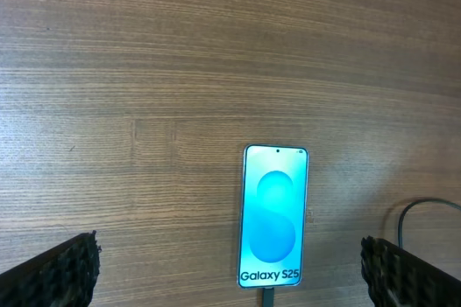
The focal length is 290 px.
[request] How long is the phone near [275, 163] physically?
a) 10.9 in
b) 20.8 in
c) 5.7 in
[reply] c)
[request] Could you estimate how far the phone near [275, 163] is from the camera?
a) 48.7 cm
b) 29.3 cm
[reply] b)
